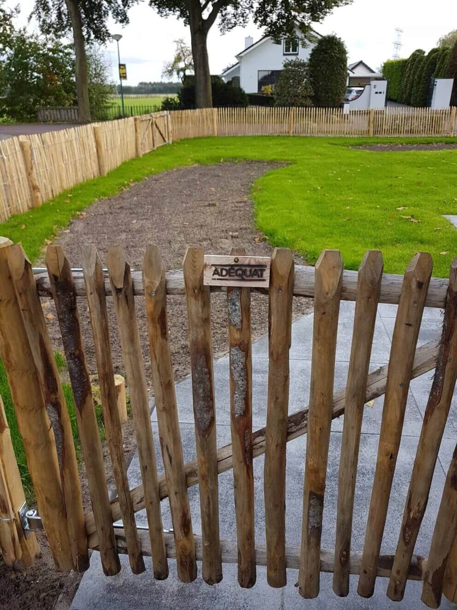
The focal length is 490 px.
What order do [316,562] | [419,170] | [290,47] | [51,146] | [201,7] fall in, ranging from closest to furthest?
[316,562], [51,146], [419,170], [201,7], [290,47]

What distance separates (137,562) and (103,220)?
25.7 feet

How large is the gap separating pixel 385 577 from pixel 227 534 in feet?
2.58

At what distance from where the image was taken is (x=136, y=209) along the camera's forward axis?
404 inches

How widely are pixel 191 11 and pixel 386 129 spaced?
12909 millimetres

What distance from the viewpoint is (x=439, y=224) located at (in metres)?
7.83

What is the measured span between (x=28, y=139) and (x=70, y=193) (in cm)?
188

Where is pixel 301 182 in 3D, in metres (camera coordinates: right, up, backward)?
(1.73, 2.91, -11.74)

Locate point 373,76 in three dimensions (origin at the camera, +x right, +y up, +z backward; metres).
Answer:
(16.68, 26.25, -56.94)

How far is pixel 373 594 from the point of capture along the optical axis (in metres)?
2.28

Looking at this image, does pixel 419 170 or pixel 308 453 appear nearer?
pixel 308 453

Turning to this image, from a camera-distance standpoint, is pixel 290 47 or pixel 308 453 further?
pixel 290 47

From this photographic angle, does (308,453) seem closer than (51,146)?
Yes

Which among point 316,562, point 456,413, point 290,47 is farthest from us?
point 290,47

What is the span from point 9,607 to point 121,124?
49.1 feet

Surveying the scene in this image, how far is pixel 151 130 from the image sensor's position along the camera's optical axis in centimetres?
1912

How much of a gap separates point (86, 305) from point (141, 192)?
6.71 metres

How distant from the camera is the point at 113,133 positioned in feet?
47.9

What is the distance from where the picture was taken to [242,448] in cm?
202

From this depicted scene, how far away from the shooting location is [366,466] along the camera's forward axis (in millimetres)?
3018

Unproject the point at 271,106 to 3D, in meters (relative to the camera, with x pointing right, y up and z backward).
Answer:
(2.78, 12.97, -32.31)

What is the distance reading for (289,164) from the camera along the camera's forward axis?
14.8 m

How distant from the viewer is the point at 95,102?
32.9 m
